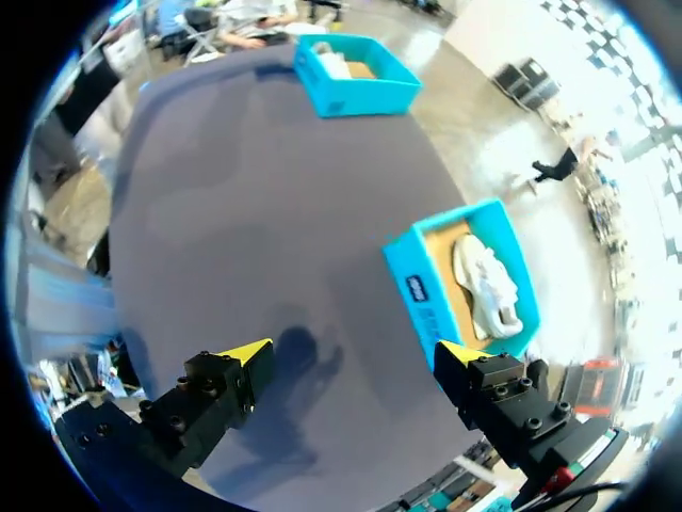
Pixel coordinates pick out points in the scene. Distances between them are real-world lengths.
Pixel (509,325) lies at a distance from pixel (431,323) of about 25.6 cm.
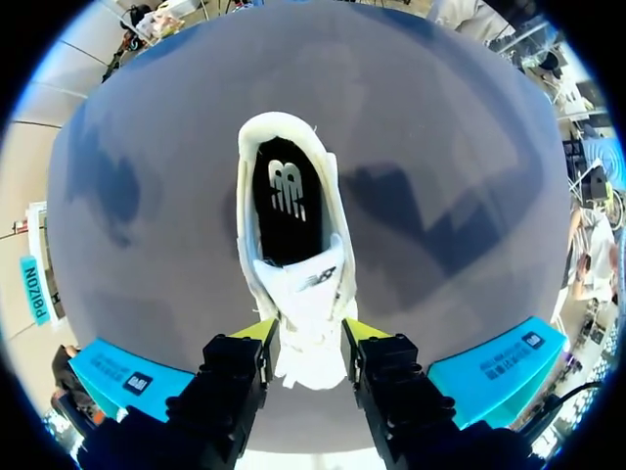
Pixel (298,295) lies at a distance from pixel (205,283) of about 16.7 cm.
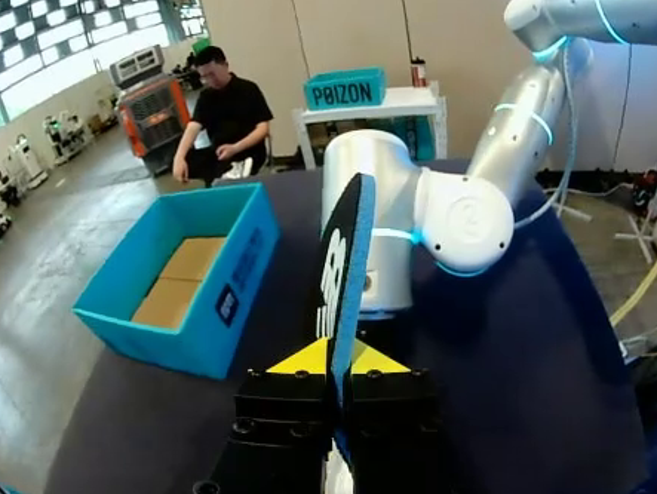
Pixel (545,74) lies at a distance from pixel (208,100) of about 184.8 cm.
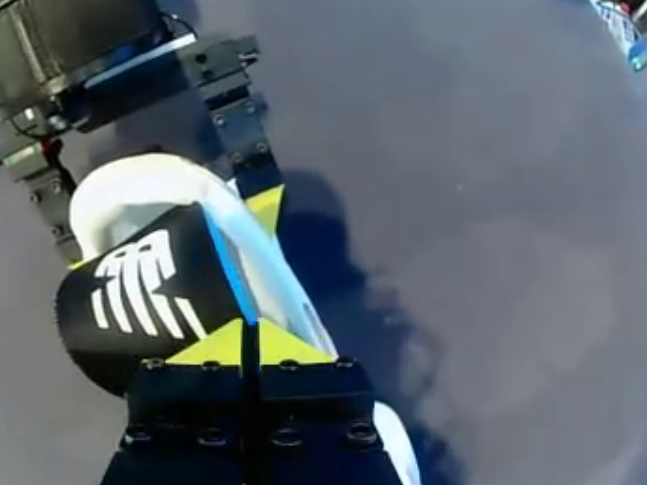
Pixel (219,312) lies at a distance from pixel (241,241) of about 3.8 cm.
